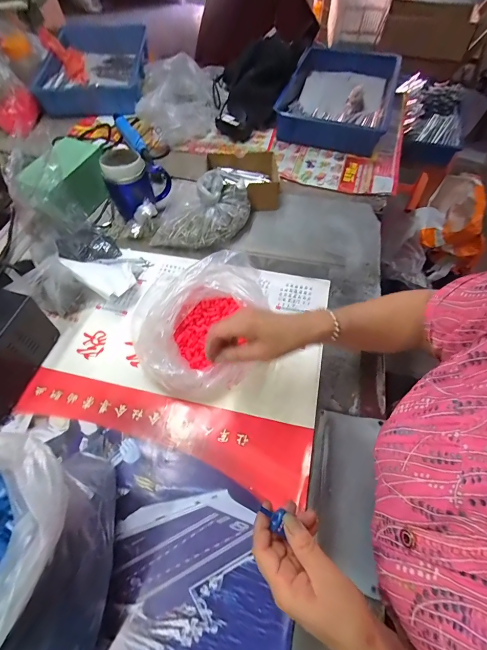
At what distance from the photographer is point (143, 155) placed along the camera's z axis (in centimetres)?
75.0

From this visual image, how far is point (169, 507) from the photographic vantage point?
0.394 meters

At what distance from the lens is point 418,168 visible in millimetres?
1076

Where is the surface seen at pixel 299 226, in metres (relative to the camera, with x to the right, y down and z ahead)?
(0.121, -0.214, 0.644)

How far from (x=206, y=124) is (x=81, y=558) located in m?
0.950

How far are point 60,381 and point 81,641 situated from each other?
1.056 feet

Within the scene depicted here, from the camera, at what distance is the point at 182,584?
354 mm

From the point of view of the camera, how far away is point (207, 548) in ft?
1.213

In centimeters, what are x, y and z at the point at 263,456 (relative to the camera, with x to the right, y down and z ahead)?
(2.8, 18.7, 42.1)

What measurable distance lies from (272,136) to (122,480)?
2.846ft

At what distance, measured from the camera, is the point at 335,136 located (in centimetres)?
74.8

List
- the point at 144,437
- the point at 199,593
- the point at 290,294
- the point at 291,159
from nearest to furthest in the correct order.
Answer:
1. the point at 199,593
2. the point at 144,437
3. the point at 290,294
4. the point at 291,159

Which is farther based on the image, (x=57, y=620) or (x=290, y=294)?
(x=290, y=294)

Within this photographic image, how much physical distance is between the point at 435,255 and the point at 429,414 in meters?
1.123

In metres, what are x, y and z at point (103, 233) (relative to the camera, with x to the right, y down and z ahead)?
(-0.291, -0.190, 0.618)

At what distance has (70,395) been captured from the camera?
469 millimetres

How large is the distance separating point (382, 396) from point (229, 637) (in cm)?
34.9

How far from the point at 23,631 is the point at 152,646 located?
16.3 cm

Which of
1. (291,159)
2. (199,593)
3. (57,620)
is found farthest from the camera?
(291,159)

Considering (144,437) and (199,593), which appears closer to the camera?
(199,593)

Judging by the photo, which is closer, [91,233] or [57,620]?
[57,620]

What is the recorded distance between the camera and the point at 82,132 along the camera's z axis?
0.816 metres

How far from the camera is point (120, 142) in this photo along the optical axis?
31.48 inches
